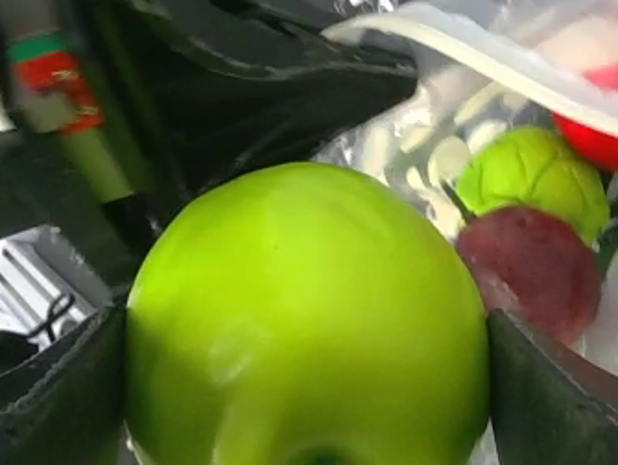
### The spot at pixel x=205, y=135 and the spot at pixel x=198, y=17: which is further from the camera?
the spot at pixel x=205, y=135

### What's the range from the camera to the spot at pixel x=617, y=381?
100 mm

### Tell me whether the spot at pixel x=344, y=67 is closer to the camera than the spot at pixel x=23, y=115.
no

### What's the as-the-crow-flies distance from the spot at pixel x=135, y=421 to the spot at pixel x=23, y=115?
57 mm

